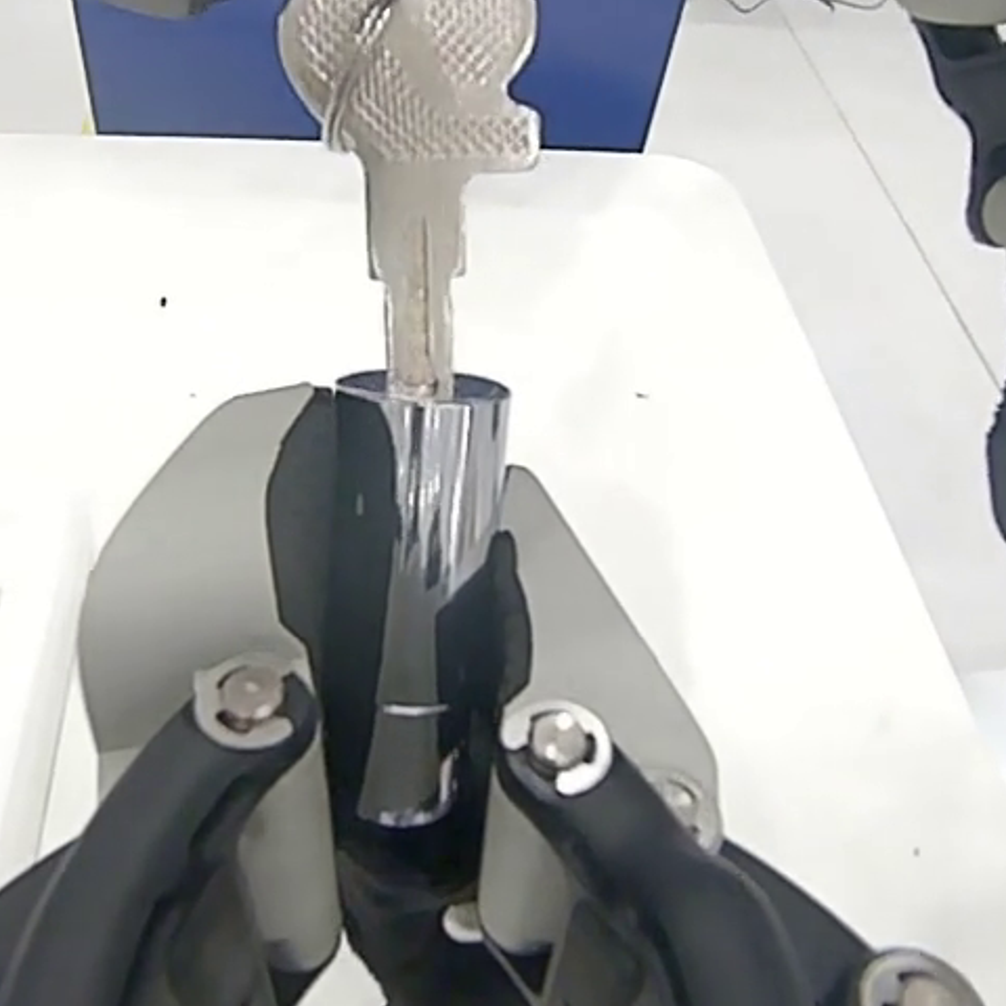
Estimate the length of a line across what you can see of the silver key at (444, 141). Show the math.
Physical size ≈ 2.2 cm
Opposite edges: (331, 146), (539, 138)
Apparent size = √((539 - 331)² + (146 - 138)²) = 208 px
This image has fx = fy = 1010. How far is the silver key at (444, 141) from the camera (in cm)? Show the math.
Depth = focal length · physical size / apparent size = 1010 · 2.2 / 208 = 10.7 cm
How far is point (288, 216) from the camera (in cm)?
60.7
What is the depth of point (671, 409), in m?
0.525
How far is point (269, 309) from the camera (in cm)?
55.5
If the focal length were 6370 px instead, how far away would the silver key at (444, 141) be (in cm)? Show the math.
Depth = focal length · physical size / apparent size = 6370 · 2.2 / 208 = 67.4 cm
